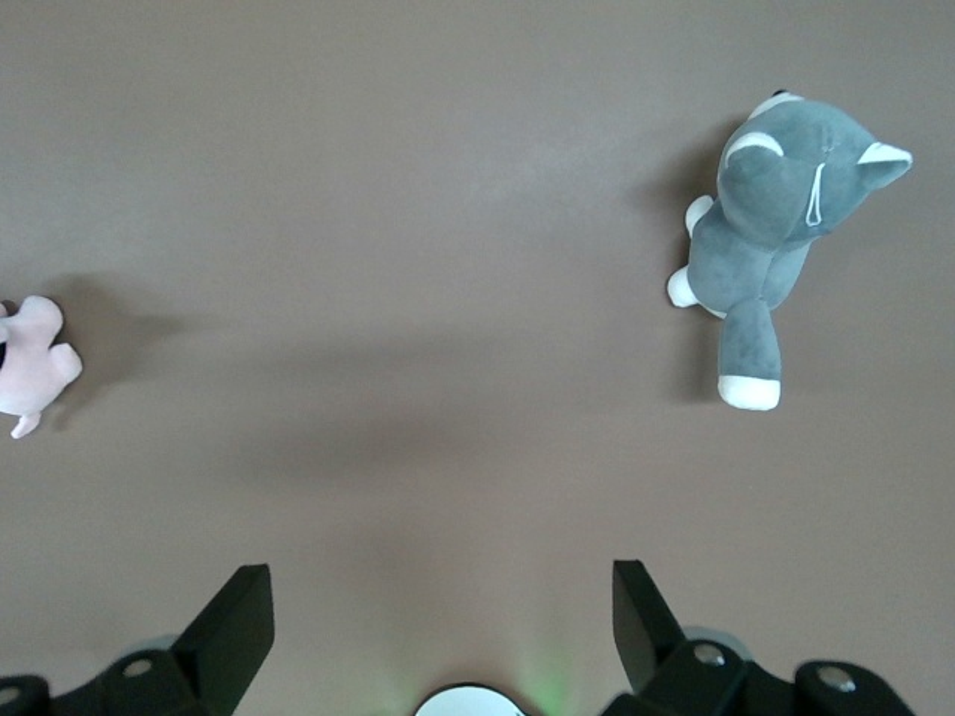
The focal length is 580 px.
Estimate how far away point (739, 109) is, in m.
0.566
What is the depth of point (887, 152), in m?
0.430
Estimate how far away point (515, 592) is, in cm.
67.5
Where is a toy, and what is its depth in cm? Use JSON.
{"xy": [38, 372], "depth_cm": 57.6}
